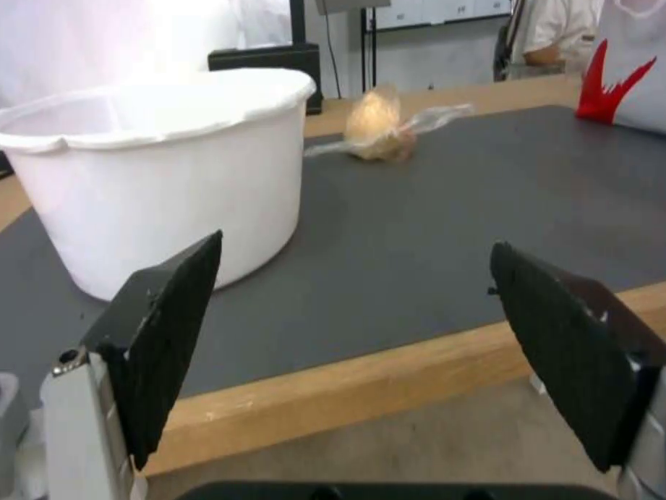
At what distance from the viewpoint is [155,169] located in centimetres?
19.2

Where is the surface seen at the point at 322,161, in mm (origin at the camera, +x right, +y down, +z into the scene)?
(-14, -84, 450)

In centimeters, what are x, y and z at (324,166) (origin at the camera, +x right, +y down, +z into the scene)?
(-1.1, -7.7, 43.5)

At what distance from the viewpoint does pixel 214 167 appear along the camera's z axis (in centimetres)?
20.4

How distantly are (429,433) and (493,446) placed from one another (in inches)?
7.41

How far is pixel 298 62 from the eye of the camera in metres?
0.643

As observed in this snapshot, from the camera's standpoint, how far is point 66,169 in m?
0.189

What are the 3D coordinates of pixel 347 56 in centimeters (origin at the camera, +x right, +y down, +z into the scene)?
(12.1, -122.5, 299.2)

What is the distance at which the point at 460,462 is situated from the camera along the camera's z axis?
40.42 inches

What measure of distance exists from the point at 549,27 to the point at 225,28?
190.4 centimetres

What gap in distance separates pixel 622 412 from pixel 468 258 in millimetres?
192

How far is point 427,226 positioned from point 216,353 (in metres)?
0.189

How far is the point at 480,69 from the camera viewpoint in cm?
336.1

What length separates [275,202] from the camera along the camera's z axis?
252mm

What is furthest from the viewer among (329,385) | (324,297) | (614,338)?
(324,297)

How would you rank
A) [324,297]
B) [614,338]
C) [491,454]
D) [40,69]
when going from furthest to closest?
[491,454] > [40,69] > [324,297] > [614,338]

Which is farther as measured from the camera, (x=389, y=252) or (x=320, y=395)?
(x=389, y=252)

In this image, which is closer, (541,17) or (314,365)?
(314,365)

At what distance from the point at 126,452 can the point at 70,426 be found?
0.055ft

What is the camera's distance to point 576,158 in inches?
16.27

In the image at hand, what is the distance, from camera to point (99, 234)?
21.1 cm
